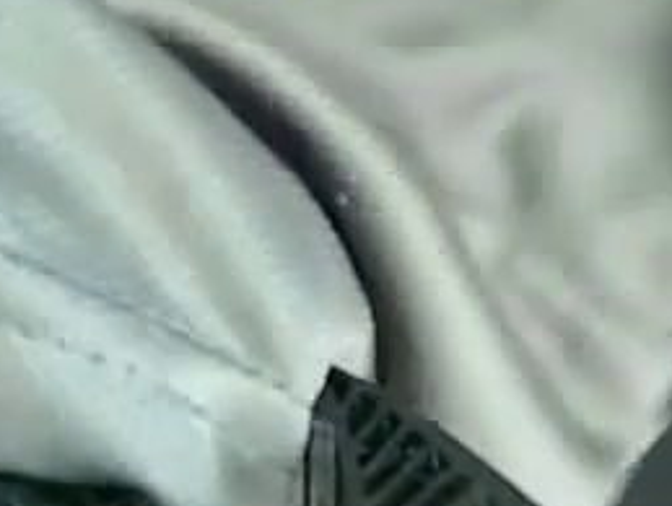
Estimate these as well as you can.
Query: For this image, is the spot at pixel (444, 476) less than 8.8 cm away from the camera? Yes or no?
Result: no
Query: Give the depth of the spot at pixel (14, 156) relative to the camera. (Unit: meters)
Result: 0.120 m
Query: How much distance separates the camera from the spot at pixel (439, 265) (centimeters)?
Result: 14.3 cm
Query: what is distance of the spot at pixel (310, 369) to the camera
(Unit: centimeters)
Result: 12.7 cm
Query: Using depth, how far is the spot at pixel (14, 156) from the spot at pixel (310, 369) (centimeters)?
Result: 3.8 cm
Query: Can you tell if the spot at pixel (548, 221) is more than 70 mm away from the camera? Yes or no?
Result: yes
